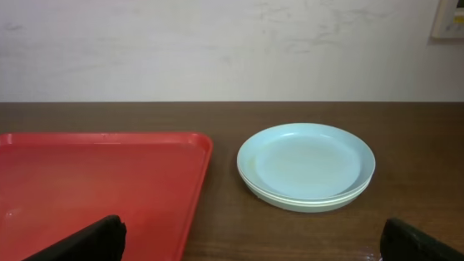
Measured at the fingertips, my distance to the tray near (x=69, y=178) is 39.6 centimetres.
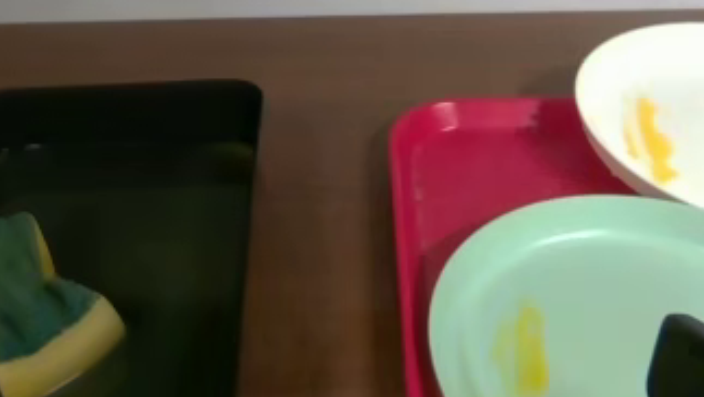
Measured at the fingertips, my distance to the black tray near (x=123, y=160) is 36.4 centimetres.
